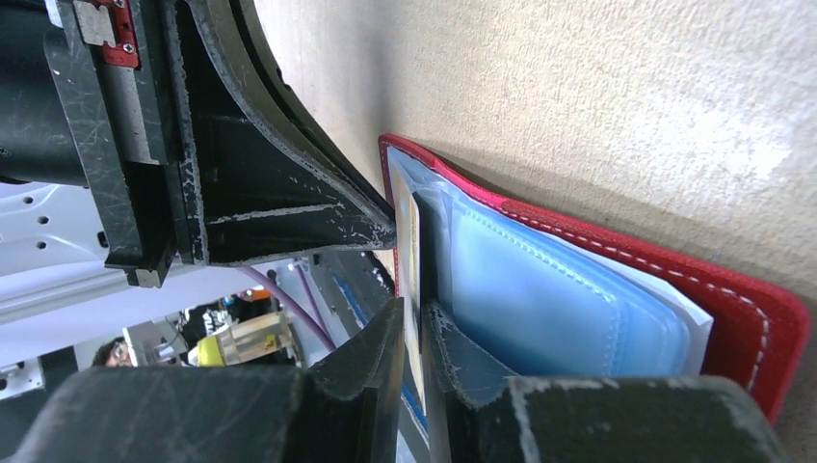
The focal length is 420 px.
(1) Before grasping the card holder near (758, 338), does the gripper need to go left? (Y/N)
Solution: N
